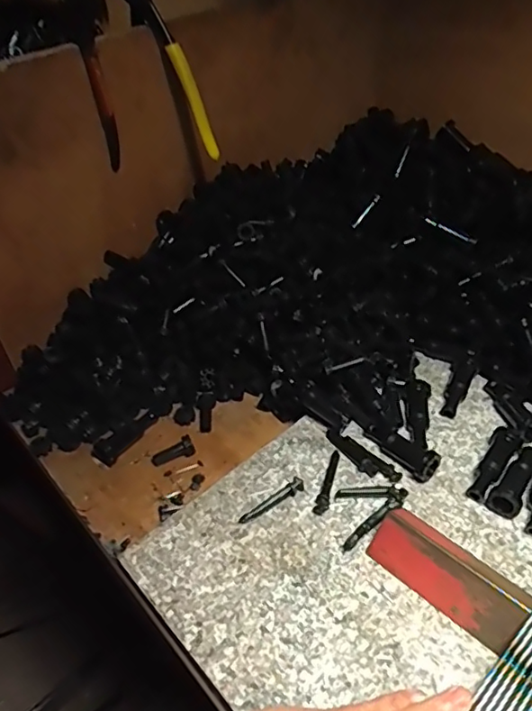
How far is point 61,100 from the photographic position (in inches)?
18.55

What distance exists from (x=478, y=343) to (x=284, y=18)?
43.7 cm

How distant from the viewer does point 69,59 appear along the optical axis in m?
0.461

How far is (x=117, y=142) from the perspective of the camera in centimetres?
53.2

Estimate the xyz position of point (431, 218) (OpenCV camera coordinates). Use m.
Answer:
(0.184, -0.152, 0.632)

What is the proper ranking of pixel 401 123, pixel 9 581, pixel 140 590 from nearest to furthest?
pixel 140 590, pixel 401 123, pixel 9 581

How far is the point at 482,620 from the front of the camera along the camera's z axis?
368 mm

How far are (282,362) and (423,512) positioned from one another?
0.192 meters

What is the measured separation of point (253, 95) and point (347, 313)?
0.283m

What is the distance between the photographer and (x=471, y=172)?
649 millimetres

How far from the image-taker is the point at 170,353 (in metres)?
0.581

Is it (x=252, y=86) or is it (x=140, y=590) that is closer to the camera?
(x=140, y=590)

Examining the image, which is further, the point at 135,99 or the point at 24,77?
the point at 135,99

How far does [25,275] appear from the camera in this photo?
0.578 m

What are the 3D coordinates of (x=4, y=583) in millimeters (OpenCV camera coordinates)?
(-596, 519, 1288)

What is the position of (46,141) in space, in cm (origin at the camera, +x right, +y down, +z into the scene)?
(-18.7, -18.2, 48.1)

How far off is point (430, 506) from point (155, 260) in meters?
0.369

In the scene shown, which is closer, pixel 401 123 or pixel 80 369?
pixel 80 369

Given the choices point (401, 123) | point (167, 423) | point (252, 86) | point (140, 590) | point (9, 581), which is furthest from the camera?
point (9, 581)

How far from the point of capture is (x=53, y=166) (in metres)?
0.508

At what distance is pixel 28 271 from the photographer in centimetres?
57.8

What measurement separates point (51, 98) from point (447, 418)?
1.422 feet

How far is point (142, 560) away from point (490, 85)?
2.110 ft
